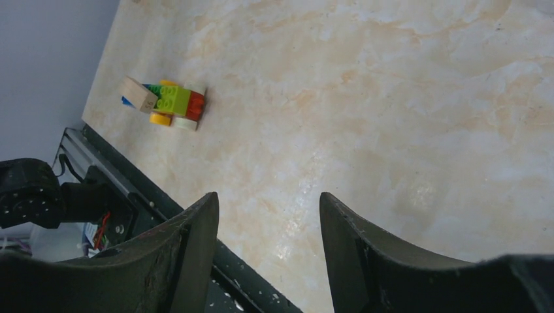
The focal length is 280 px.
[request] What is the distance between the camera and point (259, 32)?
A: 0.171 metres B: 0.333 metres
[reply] B: 0.333 metres
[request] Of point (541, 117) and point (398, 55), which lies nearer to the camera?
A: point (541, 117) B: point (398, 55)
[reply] A: point (541, 117)
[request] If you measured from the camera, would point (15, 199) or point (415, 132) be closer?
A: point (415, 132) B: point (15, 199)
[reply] A: point (415, 132)
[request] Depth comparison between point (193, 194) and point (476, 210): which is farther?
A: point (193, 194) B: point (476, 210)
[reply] A: point (193, 194)
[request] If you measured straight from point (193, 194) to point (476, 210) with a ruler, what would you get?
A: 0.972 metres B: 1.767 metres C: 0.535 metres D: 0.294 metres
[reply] D: 0.294 metres
